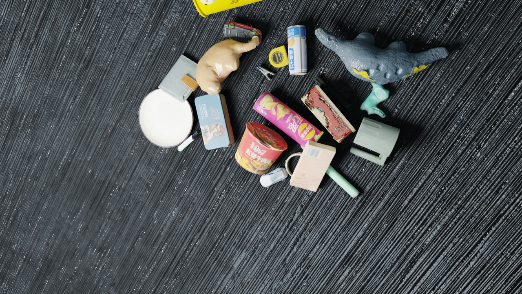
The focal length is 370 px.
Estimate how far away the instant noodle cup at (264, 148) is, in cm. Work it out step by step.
Edge pixels: (270, 128), (249, 171)
Actual span ≈ 14.3 cm
Apparent span = sqrt((270 - 249)^2 + (171 - 128)^2) = 48 px
Depth = focal length * actual span / apparent span = 370 * 14.3 / 48 = 110.2 cm
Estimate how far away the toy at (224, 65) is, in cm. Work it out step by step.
Edge pixels: (256, 36), (208, 94)
Actual span ≈ 22.1 cm
Apparent span = sqrt((256 - 208)^2 + (94 - 36)^2) = 75 px
Depth = focal length * actual span / apparent span = 370 * 22.1 / 75 = 109.0 cm
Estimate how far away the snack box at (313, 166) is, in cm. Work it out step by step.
Edge pixels: (317, 142), (304, 189)
Actual span ≈ 14.1 cm
Apparent span = sqrt((317 - 304)^2 + (189 - 142)^2) = 49 px
Depth = focal length * actual span / apparent span = 370 * 14.1 / 49 = 106.5 cm
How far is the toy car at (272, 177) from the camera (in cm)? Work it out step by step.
Edge pixels: (260, 183), (286, 171)
Actual span ≈ 9.0 cm
Apparent span = sqrt((286 - 260)^2 + (183 - 171)^2) = 29 px
Depth = focal length * actual span / apparent span = 370 * 9.0 / 29 = 114.8 cm
